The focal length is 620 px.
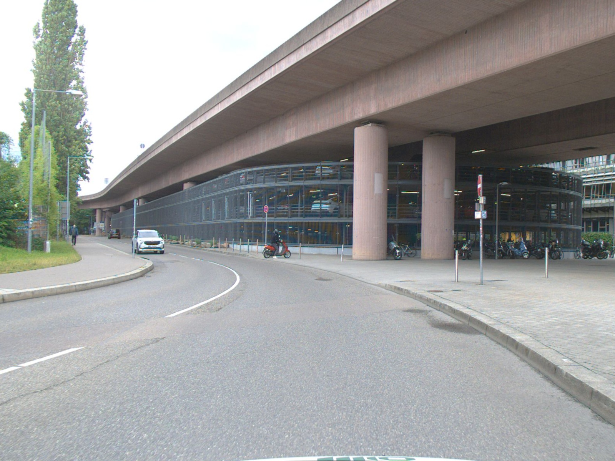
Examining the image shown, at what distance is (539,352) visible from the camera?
24.0 feet

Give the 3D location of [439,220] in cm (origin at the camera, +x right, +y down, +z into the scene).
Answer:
(800, -58, 3730)

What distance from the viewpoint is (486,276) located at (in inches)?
827

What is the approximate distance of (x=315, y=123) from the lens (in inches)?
1631

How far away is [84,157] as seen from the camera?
75359 millimetres

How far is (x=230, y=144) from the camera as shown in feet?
198

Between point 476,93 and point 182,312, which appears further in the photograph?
point 476,93

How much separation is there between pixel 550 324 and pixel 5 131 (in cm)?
3150

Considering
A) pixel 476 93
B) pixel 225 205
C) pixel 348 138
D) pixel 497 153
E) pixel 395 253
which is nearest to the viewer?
pixel 476 93

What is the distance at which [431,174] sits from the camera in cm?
3748

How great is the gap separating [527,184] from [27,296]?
38.8m

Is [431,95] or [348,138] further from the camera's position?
[348,138]

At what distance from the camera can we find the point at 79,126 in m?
74.4

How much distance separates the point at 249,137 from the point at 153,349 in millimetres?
47866

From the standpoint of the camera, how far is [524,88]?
88.6 feet

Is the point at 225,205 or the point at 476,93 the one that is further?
the point at 225,205

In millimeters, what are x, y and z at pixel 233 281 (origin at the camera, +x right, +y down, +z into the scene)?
(-2463, 1635, 20885)

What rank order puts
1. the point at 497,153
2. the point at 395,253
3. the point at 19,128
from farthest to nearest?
1. the point at 19,128
2. the point at 497,153
3. the point at 395,253

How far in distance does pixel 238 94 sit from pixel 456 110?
1776cm

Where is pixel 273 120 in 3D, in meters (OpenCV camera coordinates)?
(-2.67, -8.31, 48.98)

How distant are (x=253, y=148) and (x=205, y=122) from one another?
14.9ft

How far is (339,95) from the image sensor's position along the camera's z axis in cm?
3840

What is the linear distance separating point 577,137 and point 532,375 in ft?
122
